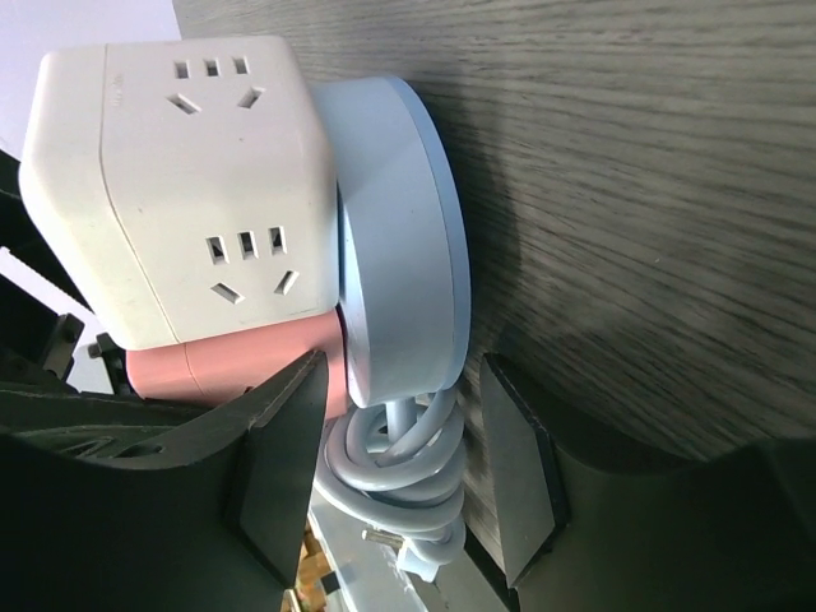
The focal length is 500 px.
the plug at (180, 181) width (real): 6.1 centimeters
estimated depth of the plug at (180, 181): 10.1 centimeters
